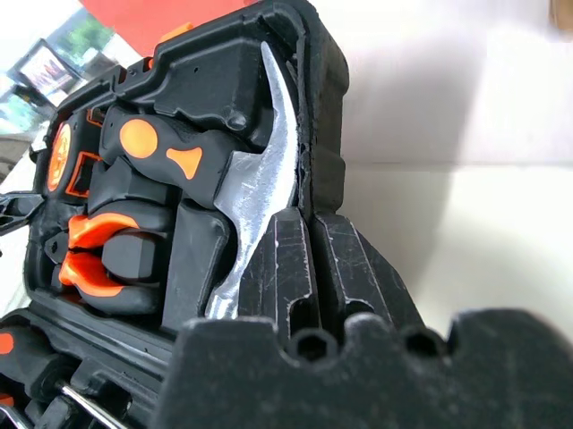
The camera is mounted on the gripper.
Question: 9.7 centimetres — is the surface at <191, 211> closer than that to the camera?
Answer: No.

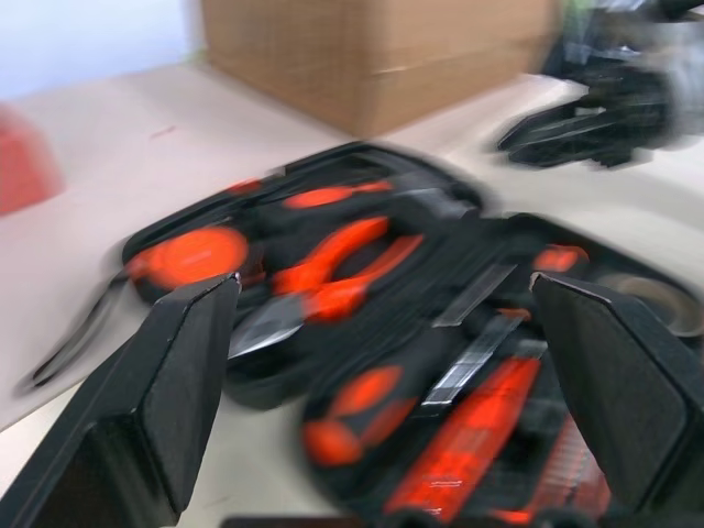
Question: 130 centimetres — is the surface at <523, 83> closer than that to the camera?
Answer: Yes.

